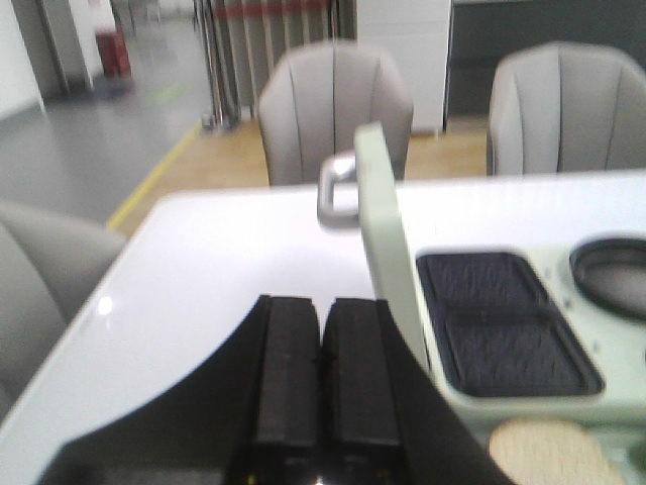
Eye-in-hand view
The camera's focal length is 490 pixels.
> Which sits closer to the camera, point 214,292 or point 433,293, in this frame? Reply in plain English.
Looking at point 214,292 and point 433,293, what sits nearer the lens is point 433,293.
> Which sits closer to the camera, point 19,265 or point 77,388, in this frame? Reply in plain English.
Looking at point 19,265 and point 77,388, what sits nearer the lens is point 77,388.
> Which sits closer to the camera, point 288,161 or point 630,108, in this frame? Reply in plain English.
Looking at point 288,161 and point 630,108, what sits nearer the lens is point 630,108.
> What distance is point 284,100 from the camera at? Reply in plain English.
From the look of it, point 284,100 is 1604 mm from the camera.
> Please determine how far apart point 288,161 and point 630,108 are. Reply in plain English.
The vector from point 288,161 to point 630,108 has a length of 997 mm.
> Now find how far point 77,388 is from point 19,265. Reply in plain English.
The vector from point 19,265 to point 77,388 has a length of 265 mm.
